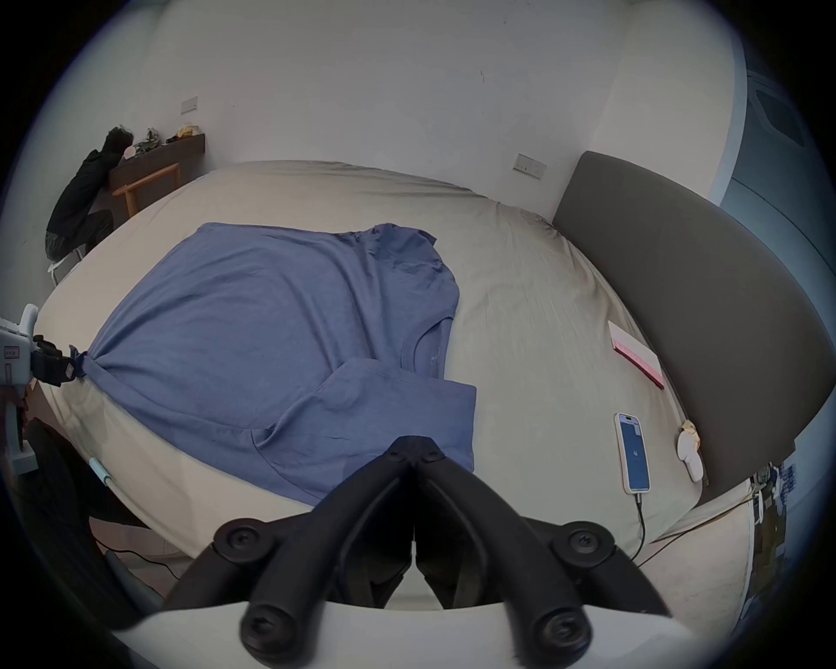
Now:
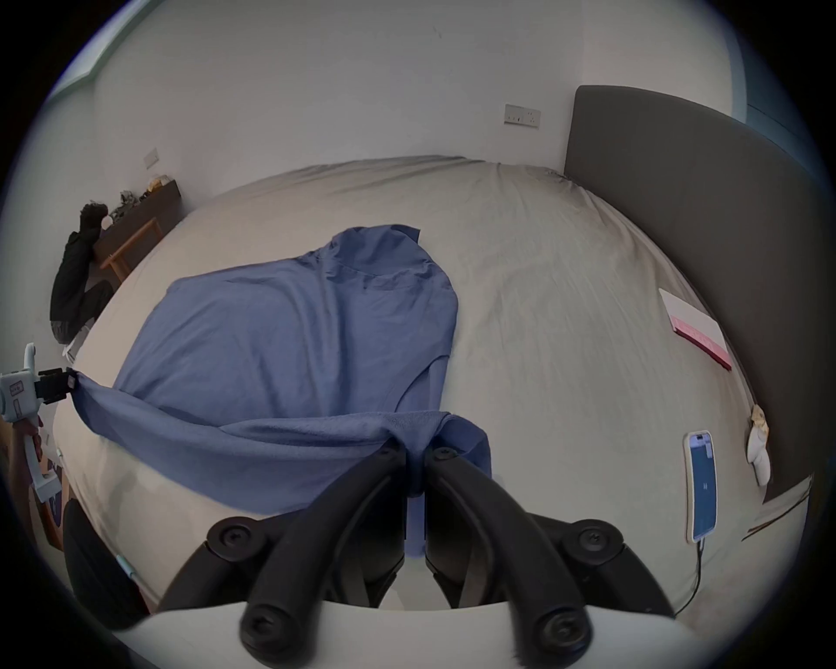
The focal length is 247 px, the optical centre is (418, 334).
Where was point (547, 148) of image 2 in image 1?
[544, 198]
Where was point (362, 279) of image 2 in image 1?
[393, 262]
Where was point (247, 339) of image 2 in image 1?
[296, 280]
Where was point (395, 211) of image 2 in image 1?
[415, 219]
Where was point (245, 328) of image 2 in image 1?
[293, 272]
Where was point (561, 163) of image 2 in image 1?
[551, 214]
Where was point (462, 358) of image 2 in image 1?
[460, 324]
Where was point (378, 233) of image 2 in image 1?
[408, 233]
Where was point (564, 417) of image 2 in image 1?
[524, 373]
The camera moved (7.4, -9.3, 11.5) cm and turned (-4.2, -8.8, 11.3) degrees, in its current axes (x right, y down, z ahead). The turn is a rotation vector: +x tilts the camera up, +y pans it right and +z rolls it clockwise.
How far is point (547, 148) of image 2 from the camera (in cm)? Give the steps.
Match in image 1: (544, 198)
Lens distortion: too large to triangulate
Depth by eye ≈ 87.9 cm
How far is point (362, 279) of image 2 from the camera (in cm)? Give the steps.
Match in image 1: (393, 262)
Lens distortion: small
With the camera's turn undone = (393, 262) rotated by (4.2, 8.8, -11.3) degrees = (415, 245)
Disparity in x = 415 − 362 = 53 px
Pixels from centre = 415 − 418 = -3 px
Depth = (focal length × move right − pixels from centre × move ahead) ÷ disparity = (247 × 7.4 − (-3) × 11.5) ÷ 53 = (1827.8 − (-34.5)) ÷ 53 = 1862.3 ÷ 53 = 35.1 cm
